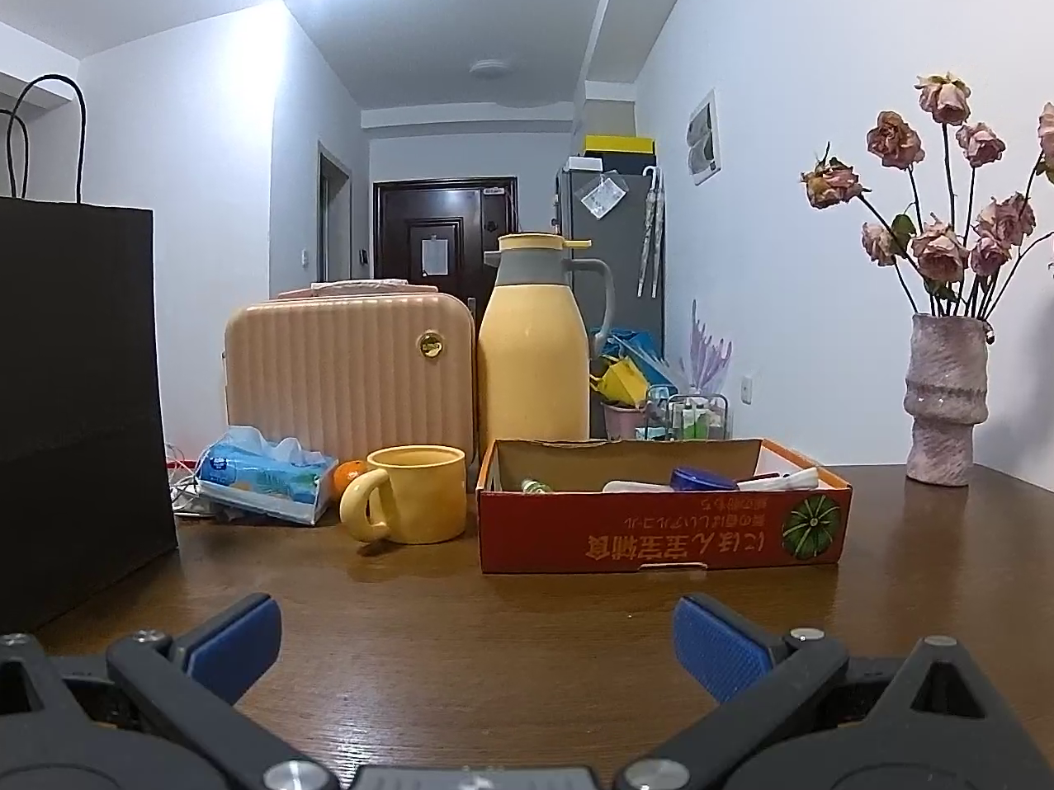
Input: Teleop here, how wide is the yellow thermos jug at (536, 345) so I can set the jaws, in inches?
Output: 5.3 inches
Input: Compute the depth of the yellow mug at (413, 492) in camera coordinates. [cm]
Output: 55.9 centimeters
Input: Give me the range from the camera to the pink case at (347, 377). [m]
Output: 0.705 meters
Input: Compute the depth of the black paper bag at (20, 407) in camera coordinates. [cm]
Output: 35.2 centimeters
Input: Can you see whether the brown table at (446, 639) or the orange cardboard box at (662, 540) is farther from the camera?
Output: the orange cardboard box
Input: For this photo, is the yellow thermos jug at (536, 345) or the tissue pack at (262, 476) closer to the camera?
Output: the tissue pack
